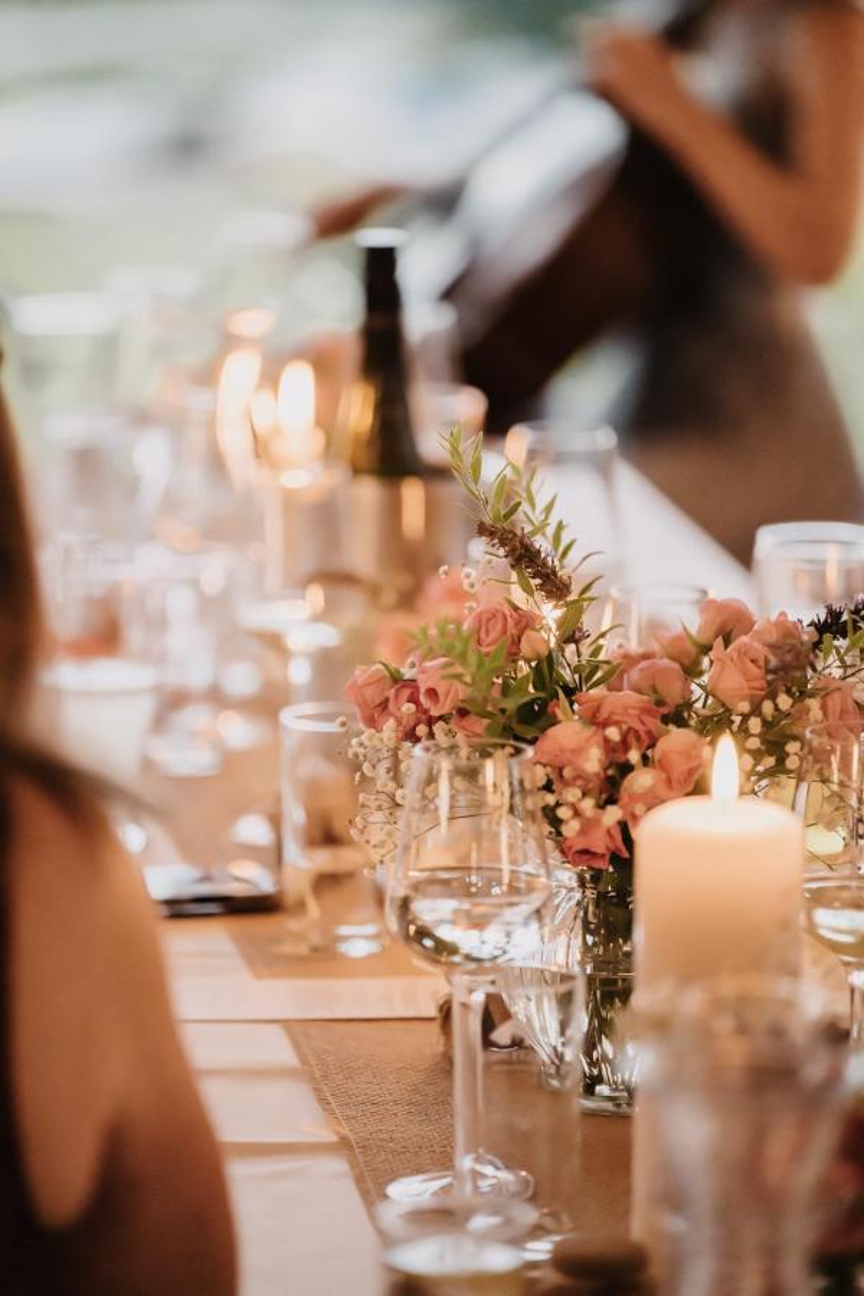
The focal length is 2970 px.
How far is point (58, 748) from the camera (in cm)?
102.5
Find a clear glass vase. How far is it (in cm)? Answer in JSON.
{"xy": [604, 977], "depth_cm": 132.1}
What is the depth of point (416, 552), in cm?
213.6
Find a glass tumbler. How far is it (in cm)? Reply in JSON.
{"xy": [323, 831], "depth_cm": 163.3}
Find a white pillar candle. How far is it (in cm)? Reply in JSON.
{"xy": [716, 884], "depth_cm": 114.3}
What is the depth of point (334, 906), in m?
1.609
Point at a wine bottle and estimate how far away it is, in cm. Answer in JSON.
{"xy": [382, 370], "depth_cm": 227.8}
